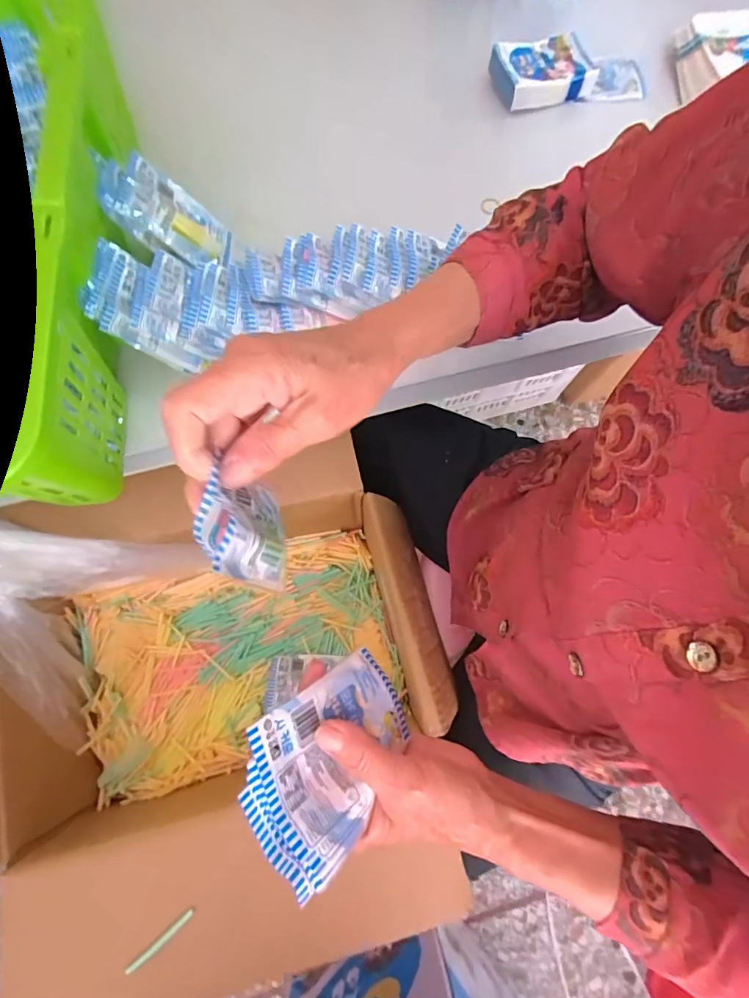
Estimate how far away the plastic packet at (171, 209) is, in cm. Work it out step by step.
Edges: (94, 158), (226, 262)
Physical size ≈ 15.2 cm
Apparent size = √((226 − 94)² + (262 − 158)²) = 168 px
Focal length ≈ 450 px
Depth = focal length × physical size / apparent size = 450 × 15.2 / 168 = 40.7 cm
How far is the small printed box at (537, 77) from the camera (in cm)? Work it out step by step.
Edges: (489, 72), (598, 72)
Physical size ≈ 12.5 cm
Apparent size = 598 − 489 = 109 px
Depth = focal length × physical size / apparent size = 450 × 12.5 / 109 = 51.6 cm
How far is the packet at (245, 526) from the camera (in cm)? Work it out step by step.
Edges: (217, 465), (217, 572)
Physical size ≈ 5.8 cm
Apparent size = 572 − 465 = 107 px
Depth = focal length × physical size / apparent size = 450 × 5.8 / 107 = 24.4 cm
